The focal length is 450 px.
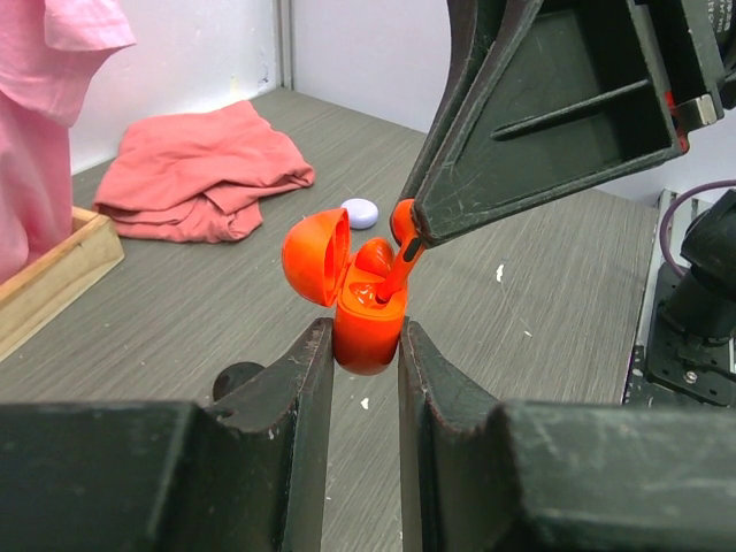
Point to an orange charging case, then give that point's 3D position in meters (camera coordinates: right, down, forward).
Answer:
[368, 322], at (0.000, 0.012, 0.124)

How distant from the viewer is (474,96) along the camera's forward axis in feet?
0.430

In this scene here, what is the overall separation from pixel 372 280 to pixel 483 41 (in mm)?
92

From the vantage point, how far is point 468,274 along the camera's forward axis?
1.679 ft

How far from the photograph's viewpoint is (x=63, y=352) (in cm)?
39.2

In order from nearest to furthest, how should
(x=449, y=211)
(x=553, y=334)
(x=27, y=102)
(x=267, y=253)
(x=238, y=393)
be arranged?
(x=238, y=393) < (x=449, y=211) < (x=27, y=102) < (x=553, y=334) < (x=267, y=253)

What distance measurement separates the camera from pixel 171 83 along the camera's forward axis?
710 mm

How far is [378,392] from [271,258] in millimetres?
206

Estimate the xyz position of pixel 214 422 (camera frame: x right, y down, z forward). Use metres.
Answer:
(-0.014, 0.013, 0.041)

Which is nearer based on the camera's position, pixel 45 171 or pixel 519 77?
pixel 519 77

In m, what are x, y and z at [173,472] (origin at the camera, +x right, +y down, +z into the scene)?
(-0.015, 0.015, 0.035)

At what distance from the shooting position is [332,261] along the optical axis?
0.430ft

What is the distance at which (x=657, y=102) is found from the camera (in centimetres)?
13.0

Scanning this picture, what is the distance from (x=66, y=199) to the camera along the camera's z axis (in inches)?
16.77

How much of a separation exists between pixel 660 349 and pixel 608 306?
0.071m

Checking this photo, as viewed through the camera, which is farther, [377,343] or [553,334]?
[553,334]

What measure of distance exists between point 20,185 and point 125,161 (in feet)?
0.724

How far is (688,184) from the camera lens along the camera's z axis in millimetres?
671
